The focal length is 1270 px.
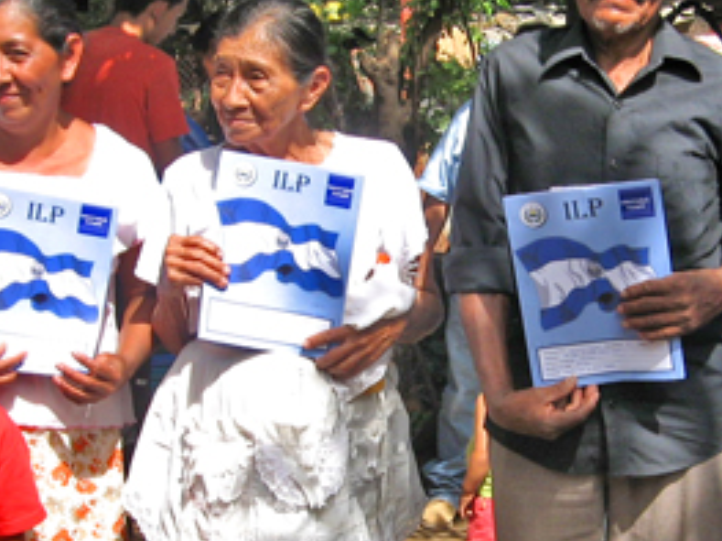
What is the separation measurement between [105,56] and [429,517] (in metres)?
2.79

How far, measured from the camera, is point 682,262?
2555 millimetres

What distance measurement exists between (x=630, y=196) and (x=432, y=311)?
2.36 ft

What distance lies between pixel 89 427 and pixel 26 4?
3.20 feet

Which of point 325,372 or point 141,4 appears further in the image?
point 141,4

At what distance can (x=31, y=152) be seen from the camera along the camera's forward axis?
10.0ft

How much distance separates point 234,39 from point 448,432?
3.50 m

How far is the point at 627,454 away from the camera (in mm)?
2536

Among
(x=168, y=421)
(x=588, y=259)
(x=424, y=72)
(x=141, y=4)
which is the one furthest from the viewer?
(x=424, y=72)

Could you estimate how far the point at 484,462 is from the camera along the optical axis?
14.4 feet

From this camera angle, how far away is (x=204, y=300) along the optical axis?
2.81 m

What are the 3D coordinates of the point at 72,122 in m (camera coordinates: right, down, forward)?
(-0.69, -0.36, 3.16)

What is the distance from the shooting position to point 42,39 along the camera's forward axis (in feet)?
9.77

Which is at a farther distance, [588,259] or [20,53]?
[20,53]

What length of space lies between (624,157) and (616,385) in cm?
47

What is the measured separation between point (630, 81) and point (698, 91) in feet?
0.47

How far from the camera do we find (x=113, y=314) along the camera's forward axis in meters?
3.10

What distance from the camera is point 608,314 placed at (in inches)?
98.9

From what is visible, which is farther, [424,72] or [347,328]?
[424,72]

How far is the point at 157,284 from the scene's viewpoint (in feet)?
9.81

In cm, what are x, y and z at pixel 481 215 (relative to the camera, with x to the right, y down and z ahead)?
(26, -12, 267)

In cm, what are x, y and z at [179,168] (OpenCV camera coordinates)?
(-41, -23, 296)

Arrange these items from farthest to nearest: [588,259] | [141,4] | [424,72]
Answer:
[424,72]
[141,4]
[588,259]
